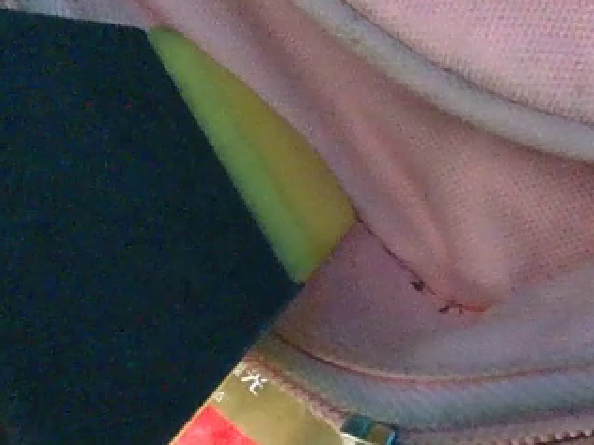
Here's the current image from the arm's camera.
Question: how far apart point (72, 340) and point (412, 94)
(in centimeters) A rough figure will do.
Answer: Around 6 centimeters

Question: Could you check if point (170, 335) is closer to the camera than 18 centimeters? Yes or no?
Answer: Yes

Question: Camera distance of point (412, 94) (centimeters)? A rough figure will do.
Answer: Around 11 centimeters

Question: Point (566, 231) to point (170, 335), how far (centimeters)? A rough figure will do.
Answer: Around 6 centimeters

